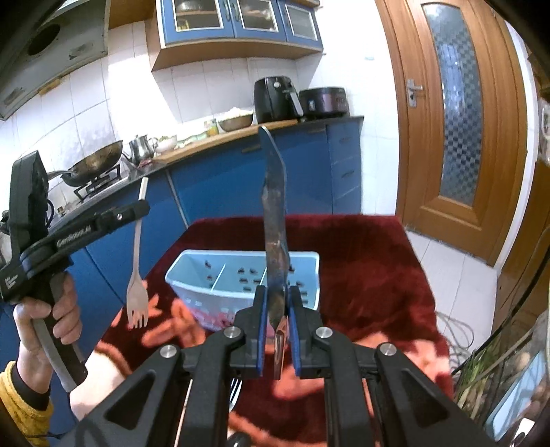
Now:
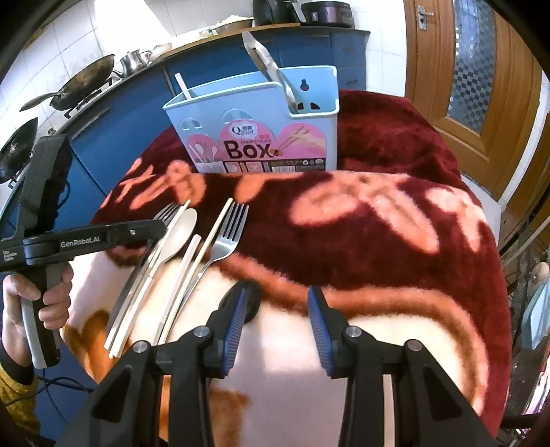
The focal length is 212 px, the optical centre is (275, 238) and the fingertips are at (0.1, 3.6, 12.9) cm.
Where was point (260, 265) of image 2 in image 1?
[250, 424]
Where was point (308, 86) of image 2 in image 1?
[294, 269]
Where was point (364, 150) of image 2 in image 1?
[345, 311]
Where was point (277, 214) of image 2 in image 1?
[263, 387]
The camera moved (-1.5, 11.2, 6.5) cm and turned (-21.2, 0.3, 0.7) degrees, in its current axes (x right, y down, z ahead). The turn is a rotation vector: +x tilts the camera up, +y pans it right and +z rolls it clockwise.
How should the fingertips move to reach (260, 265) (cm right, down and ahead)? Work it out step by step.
Match in image 1: (250, 424)
Lens distortion: too large to triangulate
Depth ≈ 16.6 cm
Right of the camera = (x - centre x) × depth / focal length = (260 - 275) × 16.6 / 212 = -1.2 cm
Down from the camera = (y - centre y) × depth / focal length = (265 - 238) × 16.6 / 212 = 2.1 cm
Offset = (right, down, depth) - fingertips = (-1.2, 2.1, 16.6) - (0.1, 3.6, 12.9) = (-1.3, -1.5, 3.7) cm
Between the fingers? no
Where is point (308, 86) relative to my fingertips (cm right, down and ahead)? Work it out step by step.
Match in image 1: (294, 269)
Lens distortion: too large to triangulate
Depth ≈ 19.0 cm
Right of the camera ≈ 3.7 cm
Down from the camera ≈ -17.1 cm
Offset = (right, down, depth) - fingertips = (3.7, -17.1, 19.0) - (0.1, 3.6, 12.9) = (3.6, -20.7, 6.1) cm
Between the fingers? no
